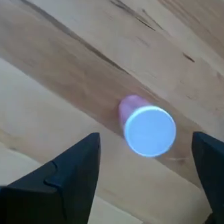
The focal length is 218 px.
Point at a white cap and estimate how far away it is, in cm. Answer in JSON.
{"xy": [146, 129], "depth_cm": 11.0}
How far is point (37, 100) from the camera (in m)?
0.159
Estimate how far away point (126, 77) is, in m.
0.166
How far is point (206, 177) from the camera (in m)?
0.091
